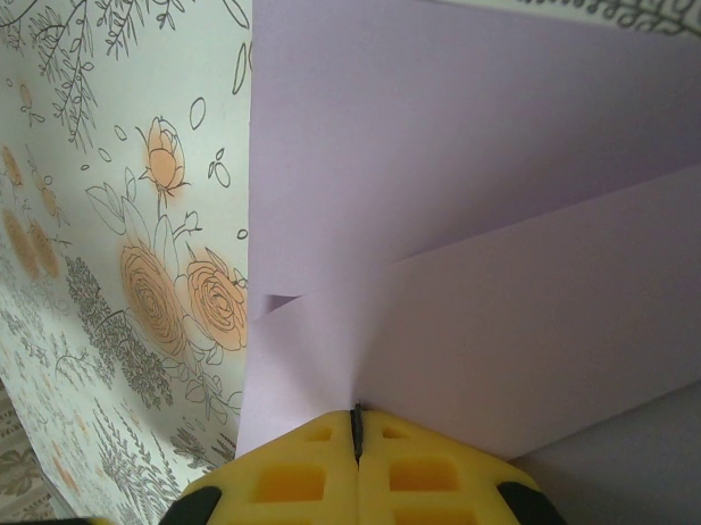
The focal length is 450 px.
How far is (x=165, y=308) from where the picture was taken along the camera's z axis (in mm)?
141

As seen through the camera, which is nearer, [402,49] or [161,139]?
[402,49]

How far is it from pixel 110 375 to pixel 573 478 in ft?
0.675

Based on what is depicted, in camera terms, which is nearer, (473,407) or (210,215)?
(473,407)

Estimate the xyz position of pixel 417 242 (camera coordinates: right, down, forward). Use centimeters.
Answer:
(1.1, -0.3, 7.1)

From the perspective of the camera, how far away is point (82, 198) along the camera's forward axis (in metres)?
0.156

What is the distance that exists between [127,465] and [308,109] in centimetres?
25.5

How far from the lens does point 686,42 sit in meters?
0.041

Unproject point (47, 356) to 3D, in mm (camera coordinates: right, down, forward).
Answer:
(-202, 62, 293)

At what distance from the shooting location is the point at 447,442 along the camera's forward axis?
0.075m

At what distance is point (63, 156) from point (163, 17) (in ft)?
0.292

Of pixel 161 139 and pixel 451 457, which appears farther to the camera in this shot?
pixel 161 139

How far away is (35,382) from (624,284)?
1.433 feet

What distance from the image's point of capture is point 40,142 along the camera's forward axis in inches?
6.50

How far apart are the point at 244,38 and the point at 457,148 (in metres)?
0.045

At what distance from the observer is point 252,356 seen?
0.372 ft

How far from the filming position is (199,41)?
0.087 metres

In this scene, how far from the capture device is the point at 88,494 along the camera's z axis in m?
0.385

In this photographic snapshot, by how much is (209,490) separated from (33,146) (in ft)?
0.555

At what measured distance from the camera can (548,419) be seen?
6.5 cm

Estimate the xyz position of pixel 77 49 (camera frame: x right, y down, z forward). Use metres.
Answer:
(-0.075, -0.058, 0.121)
